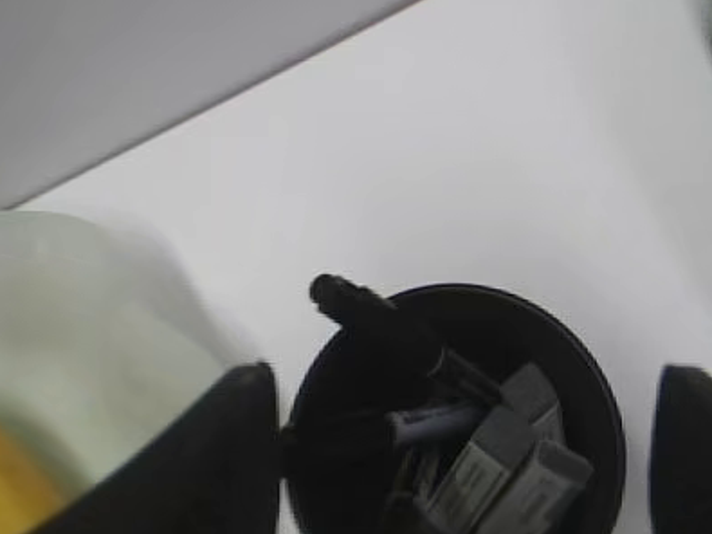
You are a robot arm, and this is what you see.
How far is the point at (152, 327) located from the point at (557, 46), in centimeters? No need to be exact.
around 20 cm
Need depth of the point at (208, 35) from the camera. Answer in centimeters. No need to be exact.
around 33 cm
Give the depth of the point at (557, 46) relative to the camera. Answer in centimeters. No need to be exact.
around 37 cm
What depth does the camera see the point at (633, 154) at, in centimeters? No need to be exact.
around 35 cm
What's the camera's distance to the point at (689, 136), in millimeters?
around 347 mm
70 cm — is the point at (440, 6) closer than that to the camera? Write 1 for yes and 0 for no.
1
